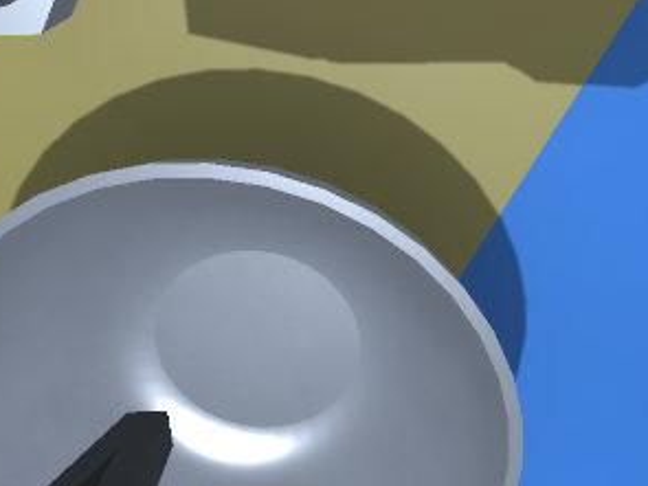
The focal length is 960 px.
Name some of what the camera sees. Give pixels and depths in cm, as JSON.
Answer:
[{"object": "bowl", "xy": [264, 385], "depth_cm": 25.9}]

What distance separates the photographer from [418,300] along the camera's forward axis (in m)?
0.229

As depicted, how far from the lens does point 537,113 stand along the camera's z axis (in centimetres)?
21.9

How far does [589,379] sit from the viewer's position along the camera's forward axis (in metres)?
0.250

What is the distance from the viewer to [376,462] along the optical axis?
25.5cm

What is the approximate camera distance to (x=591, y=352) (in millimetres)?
247

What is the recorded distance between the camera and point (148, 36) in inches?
8.84

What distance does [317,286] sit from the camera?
0.243 m

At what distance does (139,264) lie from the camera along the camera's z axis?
0.246 metres

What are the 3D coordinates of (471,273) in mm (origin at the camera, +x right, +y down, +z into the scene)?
(37, 8, 241)
